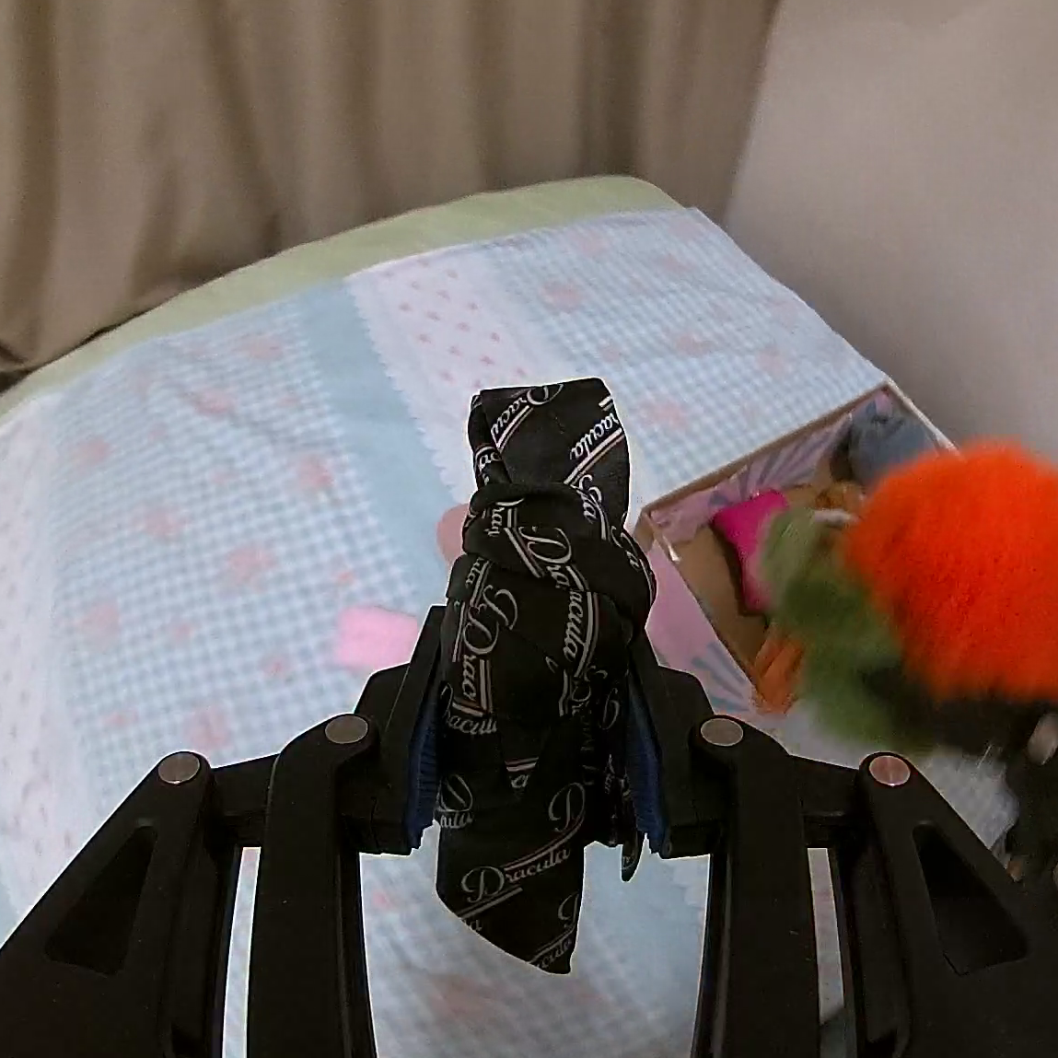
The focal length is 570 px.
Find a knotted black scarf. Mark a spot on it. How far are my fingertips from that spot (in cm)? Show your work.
Where the fingertips would meet: pixel (530, 642), depth ~ 13.1 cm
Knotted black scarf: pixel (547, 585), depth ~ 9.6 cm
Ahead = object depth - fingertip depth = 9.6 - 13.1 = -3.5 cm
Right of the fingertips ~ 0.3 cm
Down from the fingertips ~ -1.9 cm
Straight-line distance = sqrt(ahead**2 + right**2 + down**2) = sqrt((-3.5)**2 + 0.3**2 + (-1.9)**2) = 4.0 cm
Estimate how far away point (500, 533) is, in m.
0.099
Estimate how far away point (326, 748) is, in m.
0.071
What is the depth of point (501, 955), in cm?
29.7
